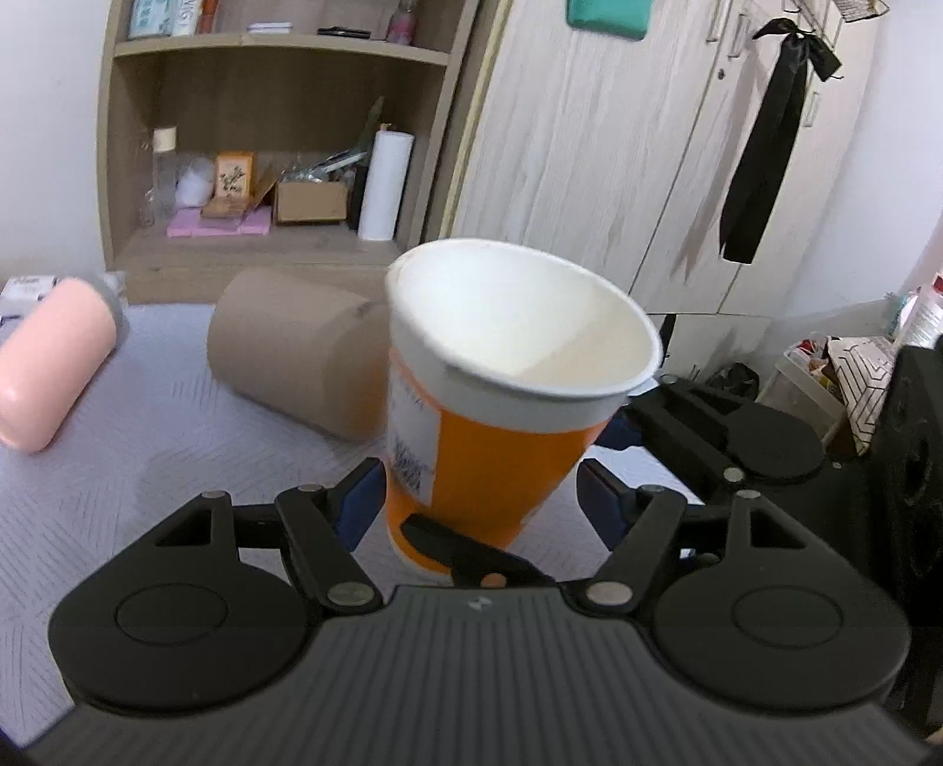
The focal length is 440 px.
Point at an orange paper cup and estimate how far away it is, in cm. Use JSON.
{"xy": [518, 352], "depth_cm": 16.1}
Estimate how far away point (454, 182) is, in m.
0.55
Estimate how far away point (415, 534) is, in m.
0.14
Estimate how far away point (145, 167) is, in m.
0.50
